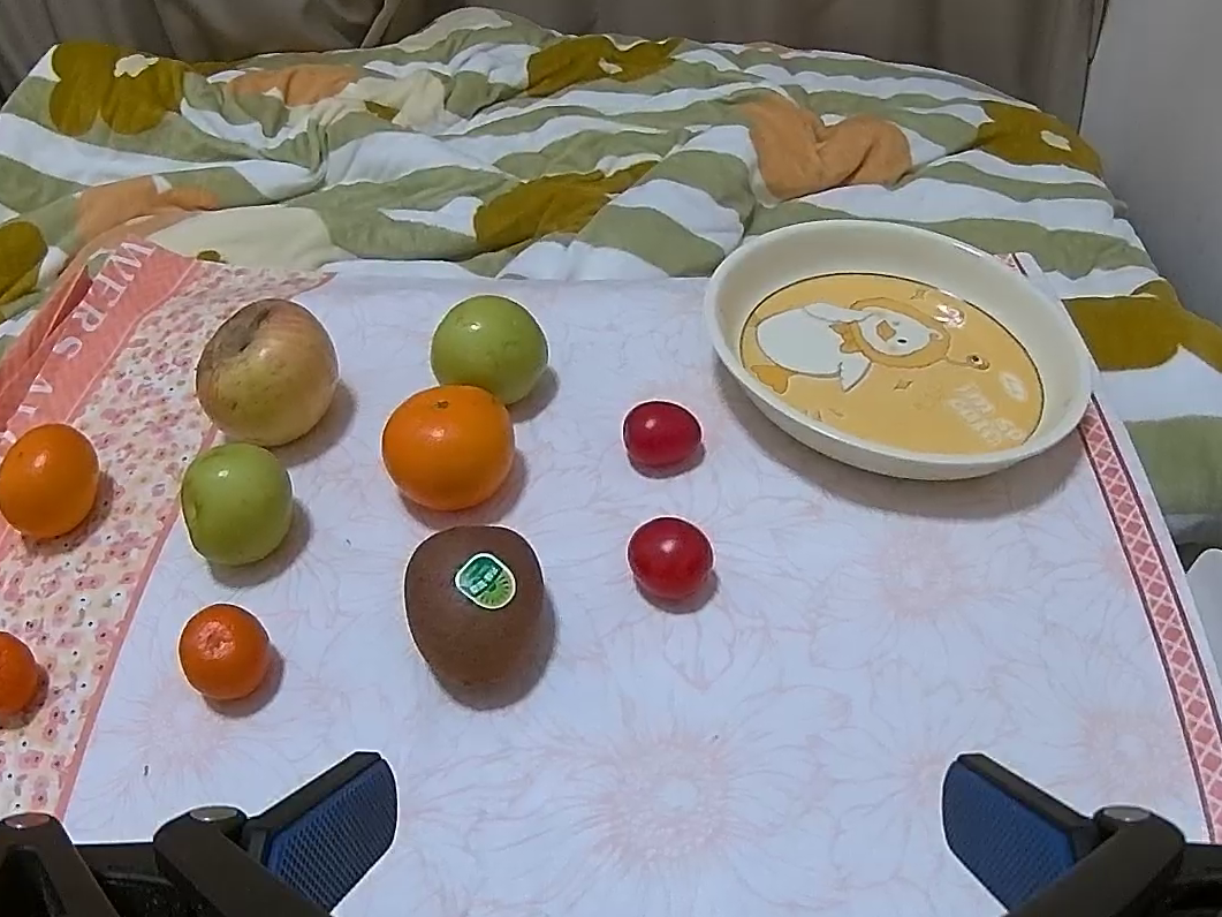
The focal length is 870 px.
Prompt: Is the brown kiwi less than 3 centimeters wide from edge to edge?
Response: no

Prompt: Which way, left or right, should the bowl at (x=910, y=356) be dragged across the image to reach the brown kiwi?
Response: left

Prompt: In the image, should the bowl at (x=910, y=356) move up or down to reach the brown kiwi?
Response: down

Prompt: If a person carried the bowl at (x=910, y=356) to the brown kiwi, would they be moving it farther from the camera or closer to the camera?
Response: closer

